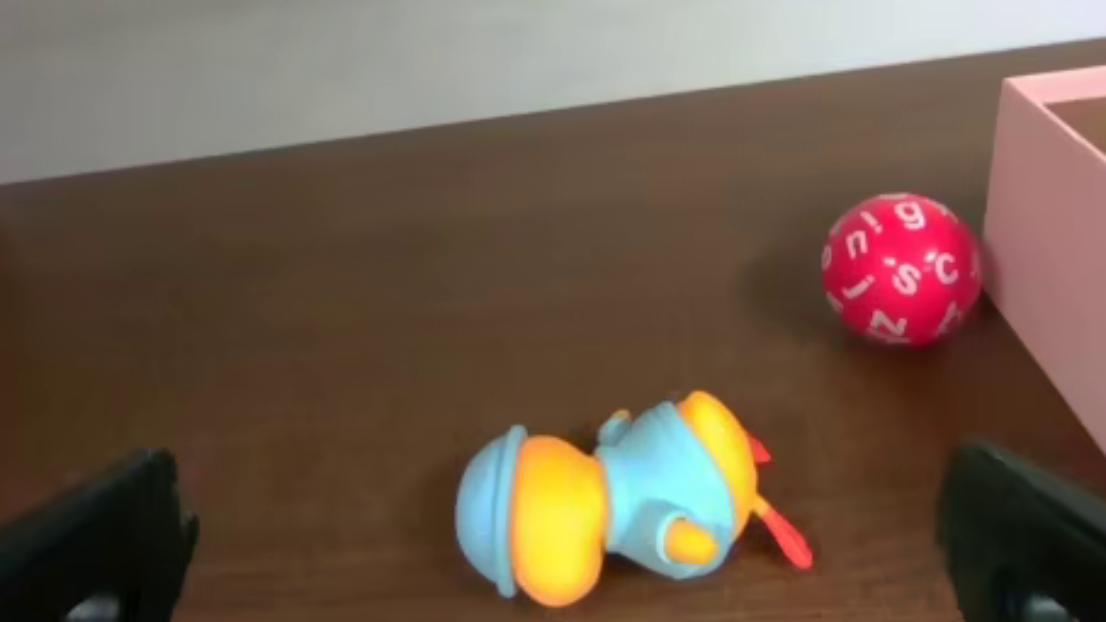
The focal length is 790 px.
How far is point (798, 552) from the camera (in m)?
0.261
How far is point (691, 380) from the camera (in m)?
0.347
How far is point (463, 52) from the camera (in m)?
0.621
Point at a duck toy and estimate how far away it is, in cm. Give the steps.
Location: (652, 499)
Edge pixels: (458, 526), (756, 479)
Span in pixels = √((756 − 458)² + (526 − 479)²) = 302 px
Real span ≈ 9.9 cm
Distance from the camera = focal length × real span / span in pixels = 790 × 9.9 / 302 = 25.9 cm
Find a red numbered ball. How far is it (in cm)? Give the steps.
Location: (900, 251)
Edge pixels: (822, 269), (978, 269)
Span in pixels = 978 − 822 = 156 px
Real span ≈ 6.1 cm
Distance from the camera = focal length × real span / span in pixels = 790 × 6.1 / 156 = 30.9 cm
